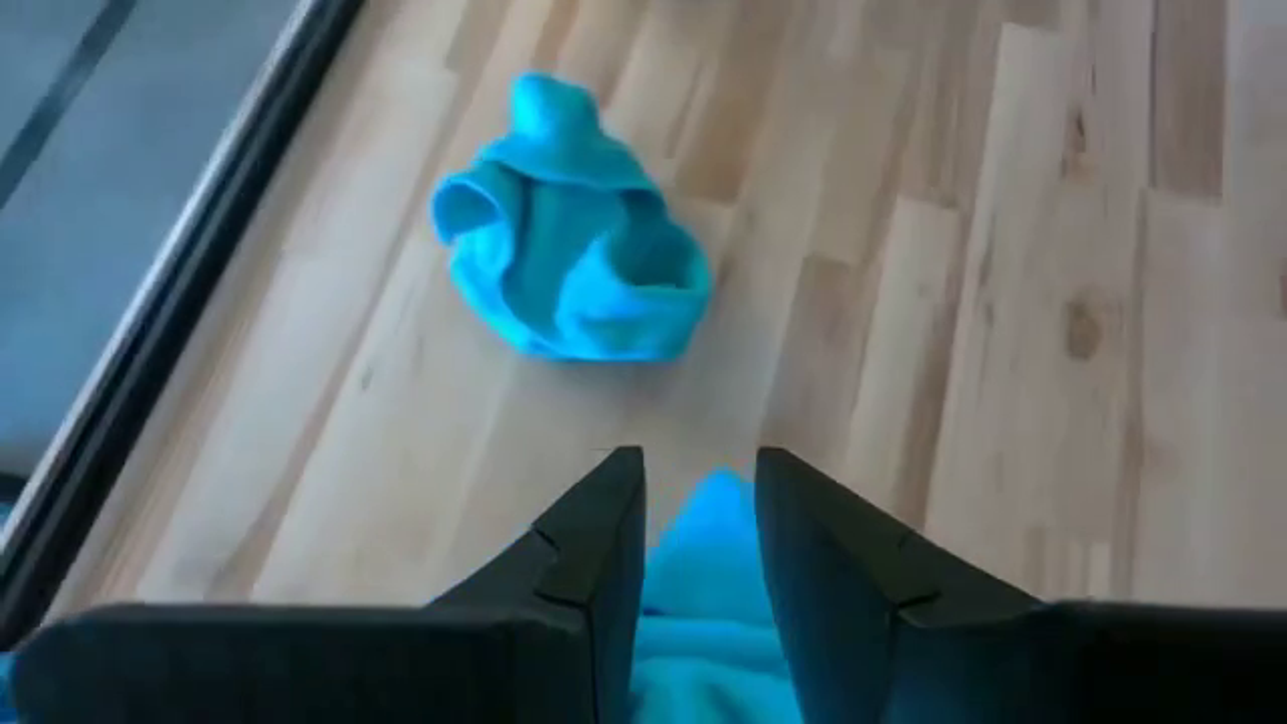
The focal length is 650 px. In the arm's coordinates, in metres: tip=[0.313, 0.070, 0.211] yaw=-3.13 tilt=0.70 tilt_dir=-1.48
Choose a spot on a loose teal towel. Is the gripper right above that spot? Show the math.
Loose teal towel: pixel (574, 250)
Spot straight below the gripper: (703, 544)
Offset right in the picture ~ -0.057 m
Offset up in the picture ~ 0.141 m
Picture right, in the arm's axes = (cos(yaw), sin(yaw)) = (cos(-3.13), sin(-3.13)) = (-1.000, -0.012)
Picture up, in the arm's axes = (-sin(yaw), cos(yaw)) = (0.012, -1.000)
Move = offset right * picture right + offset up * picture up = -0.057 * (-1.000, -0.012) + 0.141 * (0.012, -1.000) = (0.059, -0.140) m
Target = tip + move = (0.313, 0.070) + (0.059, -0.140) = (0.372, -0.070) m
Length of the move = sqrt(0.059**2 + (-0.140)**2) = 0.152 m
Lined up (within 0.02 m)? 0.152 >= 0.02, so no
